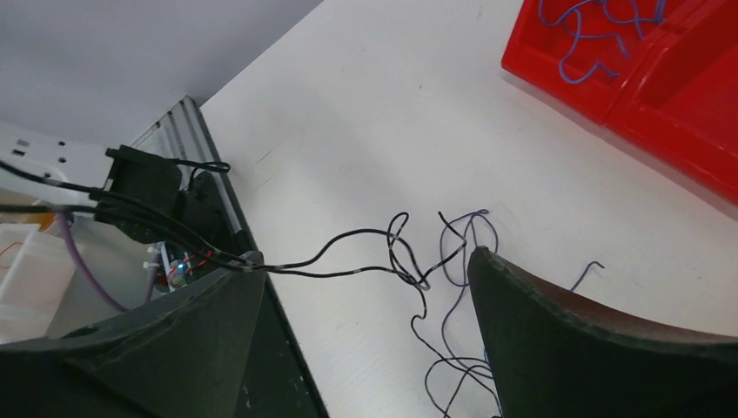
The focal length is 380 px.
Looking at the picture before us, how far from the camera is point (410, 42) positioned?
0.49 m

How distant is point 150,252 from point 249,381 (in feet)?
0.79

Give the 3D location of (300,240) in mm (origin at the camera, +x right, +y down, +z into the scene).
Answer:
(-78, 32, 428)

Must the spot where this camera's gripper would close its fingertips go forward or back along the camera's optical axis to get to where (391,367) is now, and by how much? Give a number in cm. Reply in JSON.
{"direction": "forward", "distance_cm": 18.0}

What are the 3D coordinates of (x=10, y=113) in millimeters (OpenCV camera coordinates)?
(-548, -151, 569)

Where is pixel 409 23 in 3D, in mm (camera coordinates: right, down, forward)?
(53, -253, 502)

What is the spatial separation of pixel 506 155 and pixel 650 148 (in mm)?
114

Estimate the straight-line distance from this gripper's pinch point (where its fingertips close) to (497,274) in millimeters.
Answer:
52

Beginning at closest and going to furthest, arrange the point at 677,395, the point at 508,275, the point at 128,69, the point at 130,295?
the point at 677,395, the point at 508,275, the point at 130,295, the point at 128,69

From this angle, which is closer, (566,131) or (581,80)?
(581,80)

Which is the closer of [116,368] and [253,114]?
[116,368]

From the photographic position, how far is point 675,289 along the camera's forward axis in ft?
0.88

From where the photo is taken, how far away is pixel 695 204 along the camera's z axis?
0.934 ft

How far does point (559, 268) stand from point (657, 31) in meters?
0.19

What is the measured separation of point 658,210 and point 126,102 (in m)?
0.74

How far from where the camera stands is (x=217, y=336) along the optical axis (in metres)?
0.10

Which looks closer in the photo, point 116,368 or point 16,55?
point 116,368

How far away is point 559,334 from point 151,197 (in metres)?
0.42

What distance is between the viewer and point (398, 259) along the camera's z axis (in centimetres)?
36.9

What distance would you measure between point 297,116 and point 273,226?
0.17 metres

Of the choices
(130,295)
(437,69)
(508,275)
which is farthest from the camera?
(130,295)

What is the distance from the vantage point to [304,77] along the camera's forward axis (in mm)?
549

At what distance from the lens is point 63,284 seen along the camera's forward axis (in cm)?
57.3

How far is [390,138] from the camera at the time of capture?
0.43 metres

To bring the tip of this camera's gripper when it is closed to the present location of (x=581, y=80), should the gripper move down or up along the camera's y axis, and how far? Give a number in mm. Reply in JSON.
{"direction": "up", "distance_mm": 127}

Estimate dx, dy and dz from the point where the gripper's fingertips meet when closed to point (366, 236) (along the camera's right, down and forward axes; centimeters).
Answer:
(-0.2, 0.7, 24.5)

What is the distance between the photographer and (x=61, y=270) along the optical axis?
1.869 feet
